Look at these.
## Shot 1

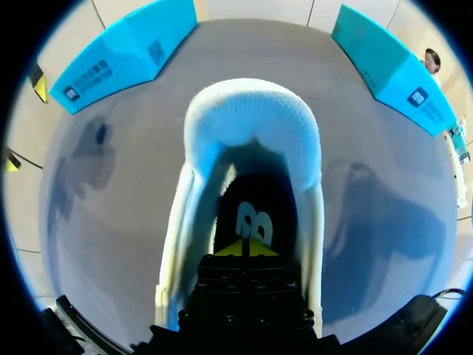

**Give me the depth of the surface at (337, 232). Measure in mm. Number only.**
140

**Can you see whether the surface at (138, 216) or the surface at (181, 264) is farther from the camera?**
surface at (138, 216)

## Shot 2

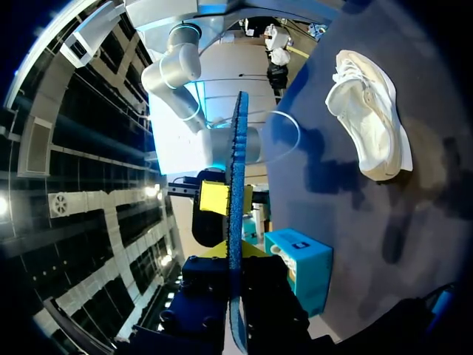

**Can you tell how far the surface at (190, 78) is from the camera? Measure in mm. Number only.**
371

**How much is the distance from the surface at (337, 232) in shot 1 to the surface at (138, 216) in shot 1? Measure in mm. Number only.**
220

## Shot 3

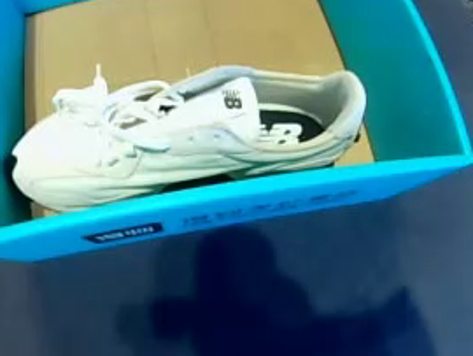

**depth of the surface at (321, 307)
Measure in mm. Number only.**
335

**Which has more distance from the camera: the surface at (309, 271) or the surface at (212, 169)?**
surface at (309, 271)

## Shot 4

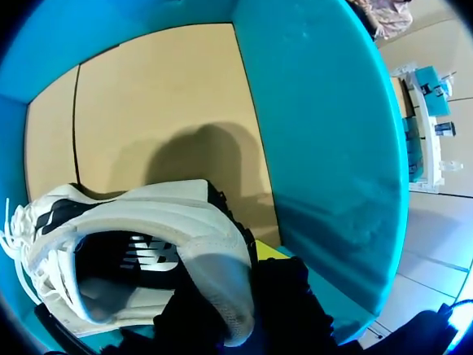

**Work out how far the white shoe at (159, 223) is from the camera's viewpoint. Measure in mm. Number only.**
76

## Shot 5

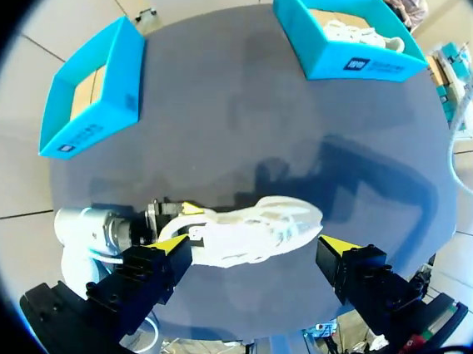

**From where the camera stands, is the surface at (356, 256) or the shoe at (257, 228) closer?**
surface at (356, 256)

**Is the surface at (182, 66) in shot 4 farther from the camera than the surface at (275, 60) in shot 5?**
No

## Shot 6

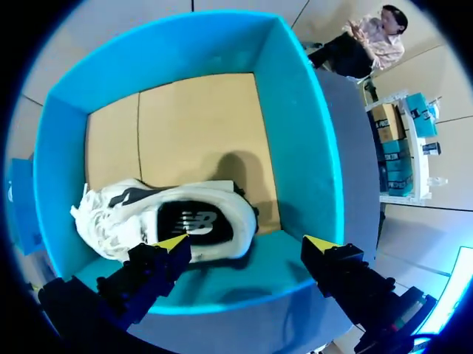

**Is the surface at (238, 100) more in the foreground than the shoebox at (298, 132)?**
No

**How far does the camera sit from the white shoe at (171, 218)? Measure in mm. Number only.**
172

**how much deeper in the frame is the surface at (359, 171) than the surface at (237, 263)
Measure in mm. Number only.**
122

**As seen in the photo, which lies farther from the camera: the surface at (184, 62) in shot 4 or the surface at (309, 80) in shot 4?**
surface at (184, 62) in shot 4

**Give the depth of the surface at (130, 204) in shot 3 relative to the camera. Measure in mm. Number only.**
195

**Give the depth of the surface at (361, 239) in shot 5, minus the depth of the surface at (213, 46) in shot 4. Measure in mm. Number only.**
164

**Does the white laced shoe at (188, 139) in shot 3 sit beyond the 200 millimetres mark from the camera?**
Yes

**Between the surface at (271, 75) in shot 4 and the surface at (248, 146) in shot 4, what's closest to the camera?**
surface at (271, 75) in shot 4

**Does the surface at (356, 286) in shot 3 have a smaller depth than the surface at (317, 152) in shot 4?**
No

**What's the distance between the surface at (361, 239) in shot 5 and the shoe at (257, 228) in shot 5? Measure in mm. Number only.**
279

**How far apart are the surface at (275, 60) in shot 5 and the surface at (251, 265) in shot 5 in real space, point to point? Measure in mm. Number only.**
467

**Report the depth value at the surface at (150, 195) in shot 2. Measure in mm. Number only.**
4685

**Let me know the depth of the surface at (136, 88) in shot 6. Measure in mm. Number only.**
182

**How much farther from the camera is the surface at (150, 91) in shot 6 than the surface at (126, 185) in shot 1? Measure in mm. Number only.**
50

